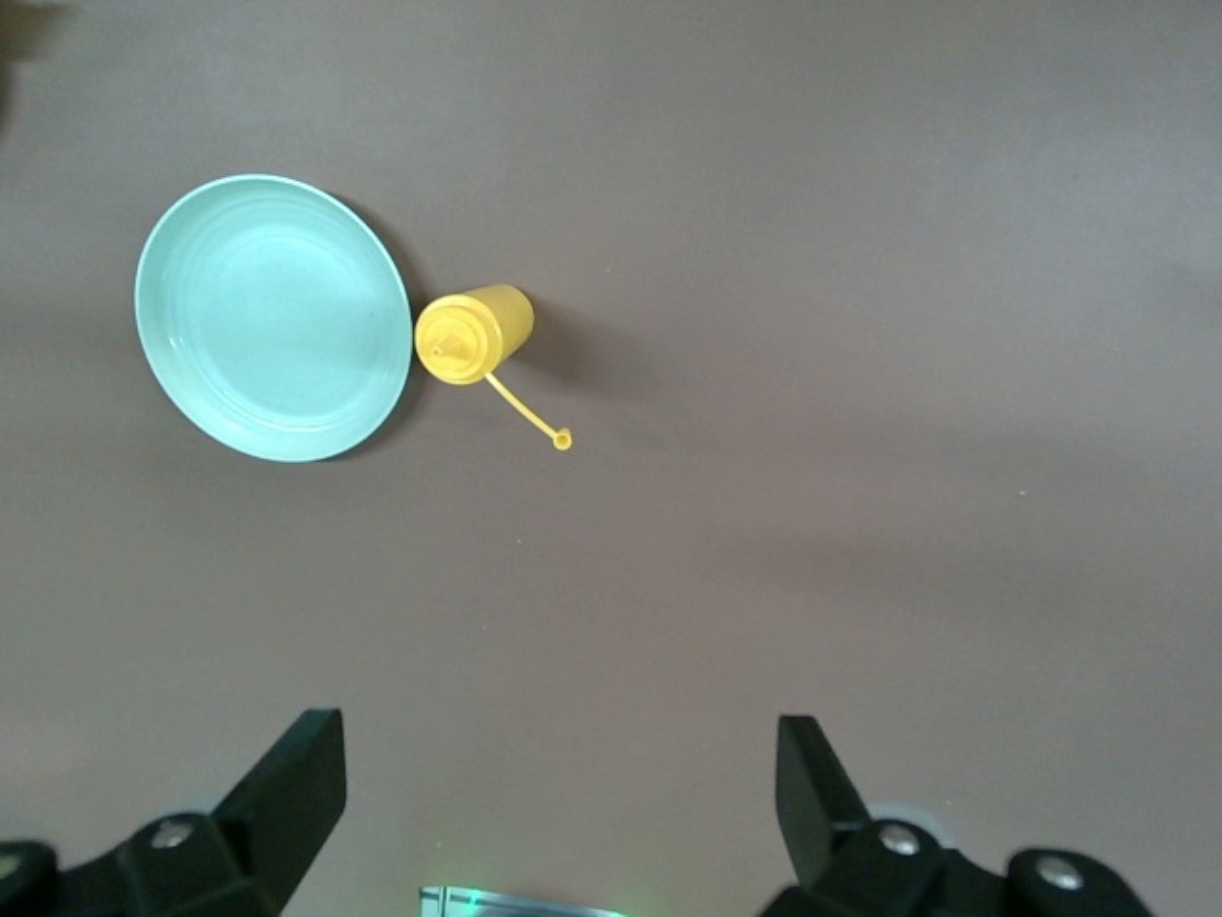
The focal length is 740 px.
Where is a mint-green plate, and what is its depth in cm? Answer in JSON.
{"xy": [273, 319], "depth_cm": 53.4}
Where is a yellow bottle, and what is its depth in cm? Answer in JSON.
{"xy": [468, 333], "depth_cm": 38.6}
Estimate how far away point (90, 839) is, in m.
0.694
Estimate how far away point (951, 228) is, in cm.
49.6
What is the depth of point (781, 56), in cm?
47.2
